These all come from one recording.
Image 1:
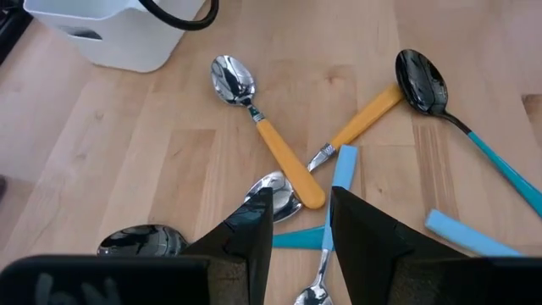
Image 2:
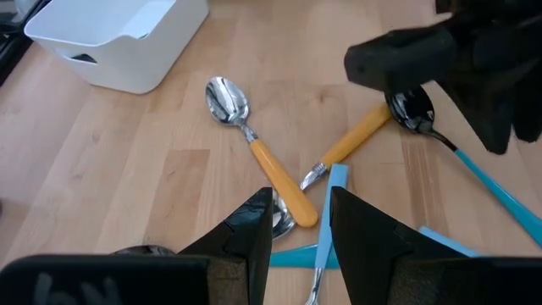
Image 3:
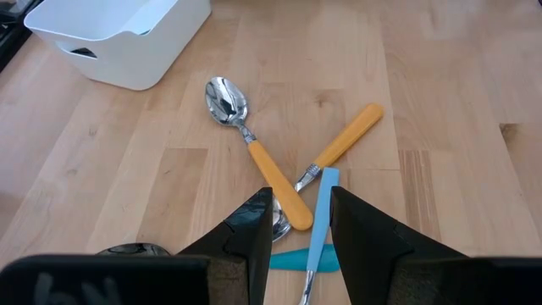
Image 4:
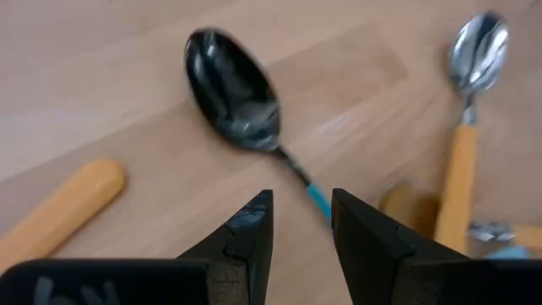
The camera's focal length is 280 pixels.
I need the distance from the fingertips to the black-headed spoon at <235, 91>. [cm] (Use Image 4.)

Around 5.9 centimetres

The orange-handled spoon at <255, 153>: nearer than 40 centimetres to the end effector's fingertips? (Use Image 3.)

Yes

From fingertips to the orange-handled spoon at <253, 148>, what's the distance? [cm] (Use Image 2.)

Around 15.8 centimetres

